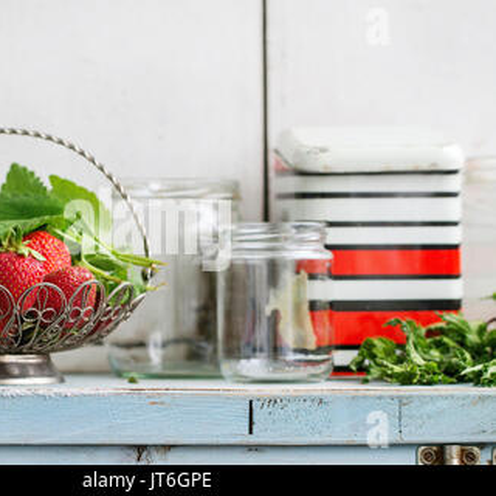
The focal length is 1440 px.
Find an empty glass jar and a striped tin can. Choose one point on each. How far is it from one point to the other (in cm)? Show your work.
Empty glass jar: pixel (179, 281), depth ≈ 99.5 cm
Striped tin can: pixel (377, 223), depth ≈ 95.8 cm
Difference across the image ≈ 13.7 cm
Depth difference = 99.5 - 95.8 = 3.7 cm
Distance = sqrt(difference across the image^2 + depth difference^2) = sqrt(13.7^2 + 3.7^2) = 14.2 cm
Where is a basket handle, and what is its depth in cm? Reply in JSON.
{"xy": [13, 134], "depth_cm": 98.4}
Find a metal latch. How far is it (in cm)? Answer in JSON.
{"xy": [448, 454], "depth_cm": 85.1}
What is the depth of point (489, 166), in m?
1.00
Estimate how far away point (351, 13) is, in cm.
107.8
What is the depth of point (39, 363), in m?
0.91
